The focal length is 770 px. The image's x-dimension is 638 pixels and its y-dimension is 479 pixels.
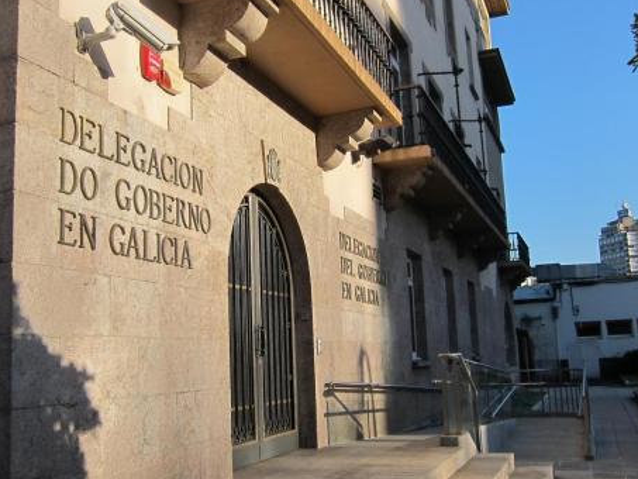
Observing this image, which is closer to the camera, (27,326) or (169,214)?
(27,326)

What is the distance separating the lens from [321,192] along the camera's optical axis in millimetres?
9680

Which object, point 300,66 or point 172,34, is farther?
point 300,66

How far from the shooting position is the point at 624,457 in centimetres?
1238

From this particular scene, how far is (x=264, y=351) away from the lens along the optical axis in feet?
26.8

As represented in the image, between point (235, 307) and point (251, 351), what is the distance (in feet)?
1.73

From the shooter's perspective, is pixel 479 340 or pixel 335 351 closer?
pixel 335 351

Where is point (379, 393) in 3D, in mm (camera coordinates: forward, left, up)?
(10852, -850, -2170)

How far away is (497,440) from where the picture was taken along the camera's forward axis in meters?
12.3

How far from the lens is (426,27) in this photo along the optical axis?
17180 mm

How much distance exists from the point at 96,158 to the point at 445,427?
5394 mm

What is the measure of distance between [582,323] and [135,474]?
3876cm

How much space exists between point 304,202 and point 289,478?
3517mm

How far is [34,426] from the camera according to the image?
4.44 m

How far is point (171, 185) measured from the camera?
617 cm

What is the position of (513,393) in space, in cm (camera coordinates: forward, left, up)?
(1576, -394, -313)

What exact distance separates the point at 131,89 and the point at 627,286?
38961mm

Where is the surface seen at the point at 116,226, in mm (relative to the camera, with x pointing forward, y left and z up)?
(5376, 1432, 95)

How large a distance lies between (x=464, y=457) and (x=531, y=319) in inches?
1335

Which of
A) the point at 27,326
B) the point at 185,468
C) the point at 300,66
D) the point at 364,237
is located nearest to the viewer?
the point at 27,326

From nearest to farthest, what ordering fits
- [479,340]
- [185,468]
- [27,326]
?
[27,326]
[185,468]
[479,340]

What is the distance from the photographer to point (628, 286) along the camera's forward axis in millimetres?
40446

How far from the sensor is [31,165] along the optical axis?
4.61 metres
